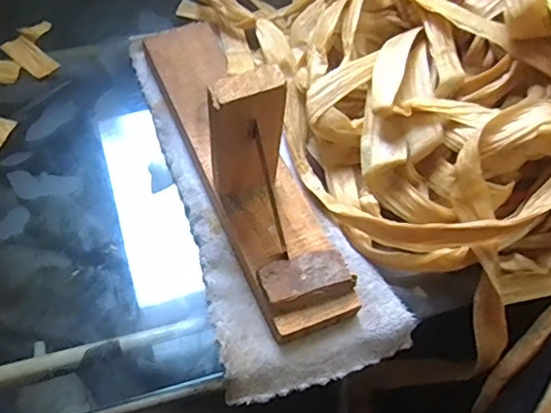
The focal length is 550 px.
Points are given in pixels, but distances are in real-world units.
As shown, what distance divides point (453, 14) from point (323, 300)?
225 mm

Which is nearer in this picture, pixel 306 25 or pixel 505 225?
pixel 505 225

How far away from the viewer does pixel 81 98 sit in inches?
17.58

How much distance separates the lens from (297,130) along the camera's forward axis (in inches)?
17.16

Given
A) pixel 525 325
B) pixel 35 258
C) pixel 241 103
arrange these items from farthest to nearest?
pixel 35 258 → pixel 525 325 → pixel 241 103

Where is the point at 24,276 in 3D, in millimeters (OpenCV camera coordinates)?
(-339, 94, 695)

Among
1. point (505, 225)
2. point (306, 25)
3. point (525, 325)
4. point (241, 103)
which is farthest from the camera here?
point (306, 25)

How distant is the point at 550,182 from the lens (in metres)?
0.382

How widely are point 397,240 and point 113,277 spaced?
46.0 cm

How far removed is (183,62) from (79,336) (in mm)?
463

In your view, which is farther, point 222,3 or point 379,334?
point 222,3

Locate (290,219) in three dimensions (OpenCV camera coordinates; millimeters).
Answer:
(8, 10, 383)

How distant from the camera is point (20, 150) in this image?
1.351ft

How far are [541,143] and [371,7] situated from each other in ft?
0.558

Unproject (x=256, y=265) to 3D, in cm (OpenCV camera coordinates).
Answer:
(-1.5, 4.0, 36.4)

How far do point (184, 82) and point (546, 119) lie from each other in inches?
9.98

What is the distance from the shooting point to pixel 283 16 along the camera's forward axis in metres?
0.491

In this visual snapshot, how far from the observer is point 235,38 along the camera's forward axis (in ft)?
1.569

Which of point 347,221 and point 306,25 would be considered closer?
point 347,221

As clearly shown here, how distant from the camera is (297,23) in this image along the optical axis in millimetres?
470

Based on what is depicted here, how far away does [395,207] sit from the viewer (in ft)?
1.341

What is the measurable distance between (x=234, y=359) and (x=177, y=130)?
0.187m

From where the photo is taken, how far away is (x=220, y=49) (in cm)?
45.7
